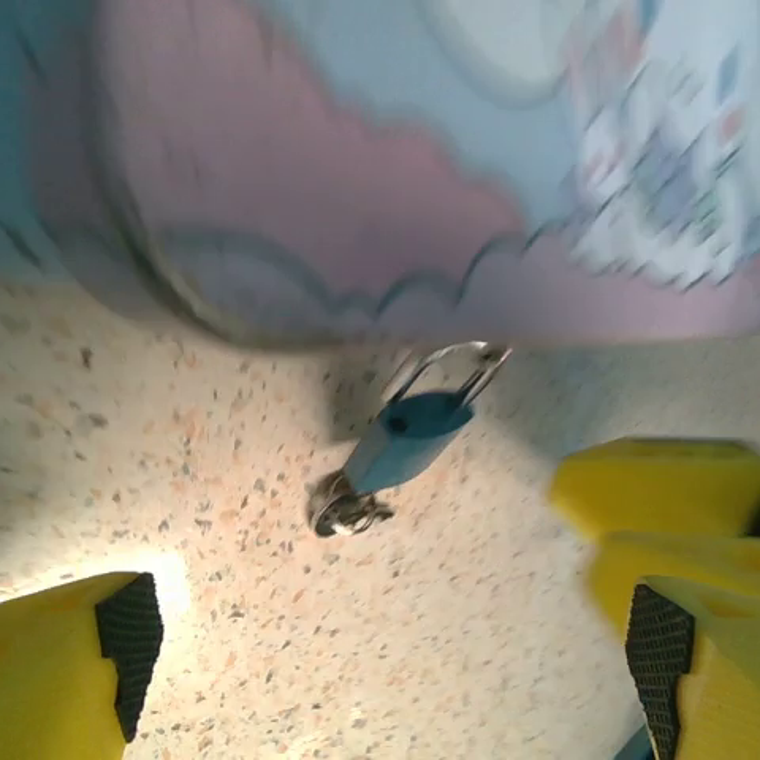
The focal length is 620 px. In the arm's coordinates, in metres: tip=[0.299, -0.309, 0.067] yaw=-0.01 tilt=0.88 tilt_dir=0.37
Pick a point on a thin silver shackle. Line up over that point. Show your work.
Thin silver shackle: at (485, 372)
Where the gripper would land: (197, 511)
Gap right in the image ≈ 0.096 m
Gap up in the image ≈ 0.018 m
Image right, in the arm's axes = (cos(yaw), sin(yaw)) = (cos(-0.01), sin(-0.01)) = (1.000, -0.010)
Image up, in the arm's axes = (-sin(yaw), cos(yaw)) = (0.010, 1.000)
Move = gap right × image right + gap up × image up = 0.096 × (1.000, -0.010) + 0.018 × (0.010, 1.000) = (0.096, 0.017) m
Goal = tip + move = (0.299, -0.309) + (0.096, 0.017) = (0.395, -0.292) m
Length of the move = √(0.096² + 0.017²) = 0.097 m
Lined up before the move (within 0.02 m)? 0.097 ≥ 0.02, so no
